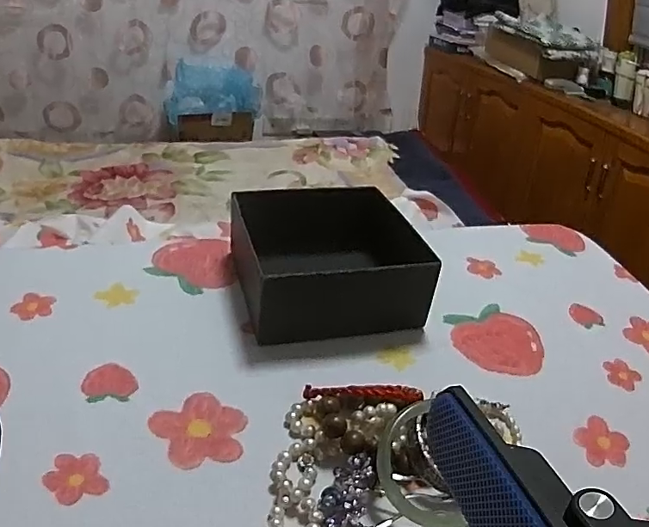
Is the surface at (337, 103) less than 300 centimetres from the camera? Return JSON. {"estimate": true}
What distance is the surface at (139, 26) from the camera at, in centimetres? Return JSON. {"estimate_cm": 187.7}
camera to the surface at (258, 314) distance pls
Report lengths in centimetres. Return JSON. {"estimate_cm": 34.0}
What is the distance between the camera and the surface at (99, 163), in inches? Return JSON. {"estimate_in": 51.1}
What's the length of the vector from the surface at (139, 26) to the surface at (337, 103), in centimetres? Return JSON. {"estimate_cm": 90.6}
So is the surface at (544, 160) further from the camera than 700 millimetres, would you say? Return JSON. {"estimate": true}
